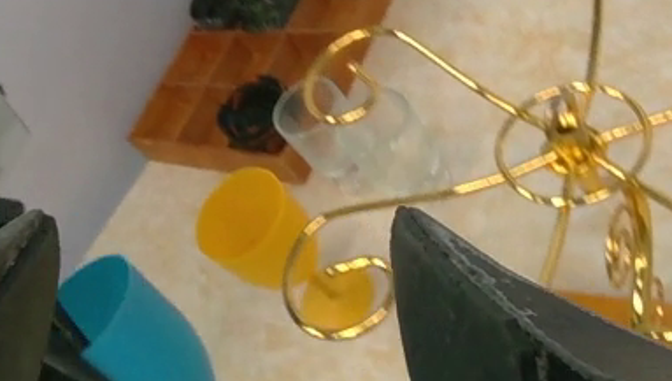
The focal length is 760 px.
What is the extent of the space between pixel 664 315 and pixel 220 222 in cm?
32.8

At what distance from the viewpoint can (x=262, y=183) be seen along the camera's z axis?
1.987 ft

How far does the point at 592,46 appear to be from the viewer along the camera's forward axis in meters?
0.71

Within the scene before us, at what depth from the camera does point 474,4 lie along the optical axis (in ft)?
2.74

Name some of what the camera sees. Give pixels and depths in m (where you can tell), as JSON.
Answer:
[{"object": "blue glass", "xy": [158, 367]}, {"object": "rack", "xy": [572, 134], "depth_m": 0.293}, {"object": "clear cup", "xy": [344, 134]}, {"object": "yellow glass", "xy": [255, 222]}]

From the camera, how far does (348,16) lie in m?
0.87

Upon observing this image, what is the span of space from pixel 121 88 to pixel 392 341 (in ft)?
1.64

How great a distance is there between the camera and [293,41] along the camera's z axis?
2.881ft

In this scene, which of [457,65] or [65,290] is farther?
[457,65]

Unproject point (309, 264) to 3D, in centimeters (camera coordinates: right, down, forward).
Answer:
(-2.4, 5.9, 63.5)

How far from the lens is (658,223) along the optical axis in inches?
24.29

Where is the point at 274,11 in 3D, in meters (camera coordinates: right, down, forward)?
(-0.076, -0.218, 0.905)

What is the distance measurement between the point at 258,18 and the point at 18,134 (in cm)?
65.0

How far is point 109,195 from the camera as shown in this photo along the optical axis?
956 mm

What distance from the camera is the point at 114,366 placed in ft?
1.12

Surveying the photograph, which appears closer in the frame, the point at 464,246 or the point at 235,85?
the point at 464,246

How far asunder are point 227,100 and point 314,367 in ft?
0.99

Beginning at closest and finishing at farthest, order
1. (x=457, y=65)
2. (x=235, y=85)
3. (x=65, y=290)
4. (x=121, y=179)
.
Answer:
(x=65, y=290), (x=457, y=65), (x=235, y=85), (x=121, y=179)
